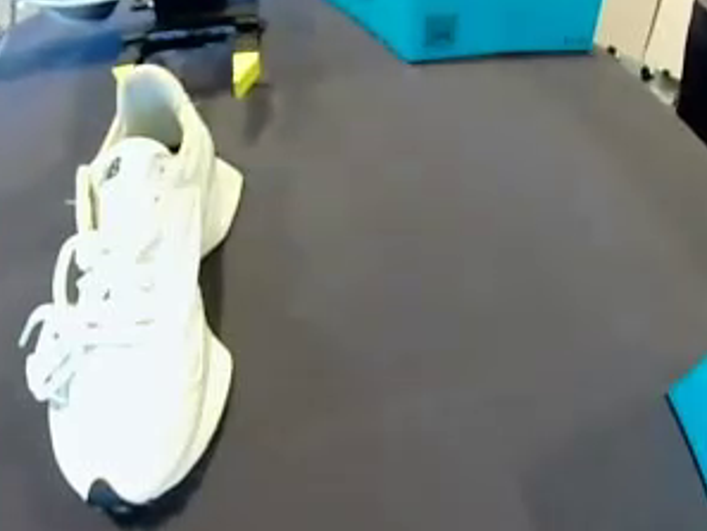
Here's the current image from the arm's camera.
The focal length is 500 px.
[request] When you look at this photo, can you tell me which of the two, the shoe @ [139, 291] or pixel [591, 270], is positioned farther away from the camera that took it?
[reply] Pixel [591, 270].
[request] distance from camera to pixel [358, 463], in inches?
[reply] 10.8 in.
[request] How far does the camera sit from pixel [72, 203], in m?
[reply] 0.402 m.
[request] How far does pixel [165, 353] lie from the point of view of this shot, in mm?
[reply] 241 mm.
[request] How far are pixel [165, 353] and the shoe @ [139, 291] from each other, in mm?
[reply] 39 mm.
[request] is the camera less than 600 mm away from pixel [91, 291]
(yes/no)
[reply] Yes.
